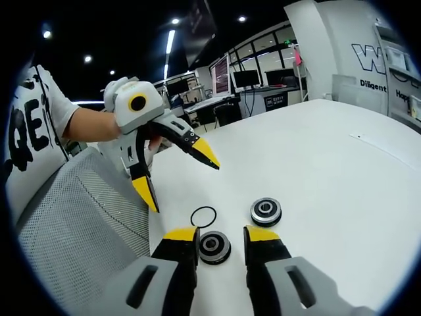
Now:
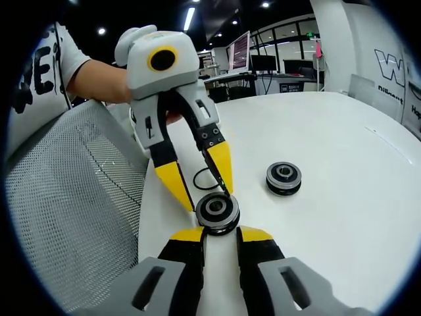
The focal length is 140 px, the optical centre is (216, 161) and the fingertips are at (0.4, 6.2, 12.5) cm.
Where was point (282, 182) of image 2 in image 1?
[264, 217]
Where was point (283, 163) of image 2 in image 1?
[264, 199]
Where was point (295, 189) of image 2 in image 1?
[277, 220]
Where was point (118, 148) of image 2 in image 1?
[119, 192]
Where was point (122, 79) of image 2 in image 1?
[111, 121]
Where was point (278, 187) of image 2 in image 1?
[261, 222]
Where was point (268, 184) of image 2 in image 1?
[253, 219]
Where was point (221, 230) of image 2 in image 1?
[216, 261]
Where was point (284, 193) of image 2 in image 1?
[268, 225]
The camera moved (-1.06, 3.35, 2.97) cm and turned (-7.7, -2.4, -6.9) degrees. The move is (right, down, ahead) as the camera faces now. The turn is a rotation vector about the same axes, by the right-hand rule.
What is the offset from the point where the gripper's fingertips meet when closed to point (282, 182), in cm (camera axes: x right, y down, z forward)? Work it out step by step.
In image 1: (264, 217)
Lens distortion: small
With the camera's turn undone = (264, 217) rotated by (7.7, 2.4, 6.9) degrees = (262, 202)
Shift in x = 262 - 282 = -20 px
Pixels from centre = 262 - 216 = 46 px
Depth = (focal length * move right - pixels from centre * move ahead) / shift = (140 * (-1.06) - 46 * 2.97) / (-20) = (-148.4 - 136.62) / (-20) = -285.02 / (-20) = 14.3 cm
Right of the camera ≈ 7.4 cm
Down from the camera ≈ 2.2 cm
From the fingertips = (right, down, depth) - fingertips = (7.4, 2.2, 14.3) - (0.4, 6.2, 12.5) = (7.0, -4.0, 1.8) cm
Between the fingers? no
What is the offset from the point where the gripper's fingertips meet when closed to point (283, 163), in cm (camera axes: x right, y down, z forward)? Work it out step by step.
In image 1: (264, 199)
Lens distortion: too large to triangulate
Estimated depth ≈ 15.5 cm
Right of the camera ≈ 8.1 cm
Down from the camera ≈ 0.2 cm
From the fingertips = (right, down, depth) - fingertips = (8.1, 0.2, 15.5) - (0.4, 6.2, 12.5) = (7.7, -6.0, 3.0) cm
Between the fingers? no
